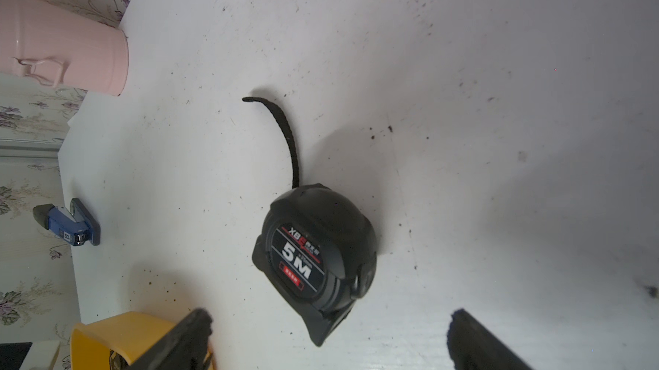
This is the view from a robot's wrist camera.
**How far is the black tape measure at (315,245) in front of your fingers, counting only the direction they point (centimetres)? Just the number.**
3.8

